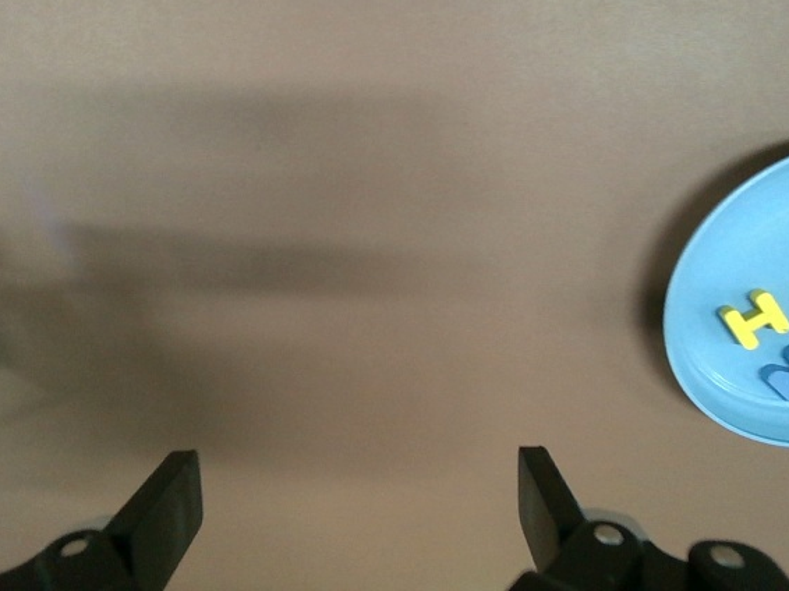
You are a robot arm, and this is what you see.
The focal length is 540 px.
Relative to the jaws, the side-to-side position of the blue plate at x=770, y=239 is 23.7 cm right.
For the fingertips to be even with the blue plate, the arm must advance 16.3 cm.
